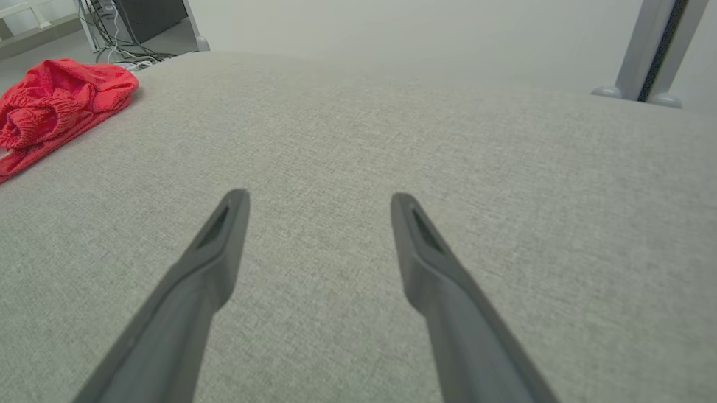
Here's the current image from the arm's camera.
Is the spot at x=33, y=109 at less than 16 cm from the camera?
Nope
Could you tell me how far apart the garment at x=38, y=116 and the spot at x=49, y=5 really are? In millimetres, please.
3097 mm
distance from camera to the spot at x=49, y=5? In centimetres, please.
228.4 cm
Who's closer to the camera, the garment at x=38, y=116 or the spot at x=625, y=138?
The spot at x=625, y=138
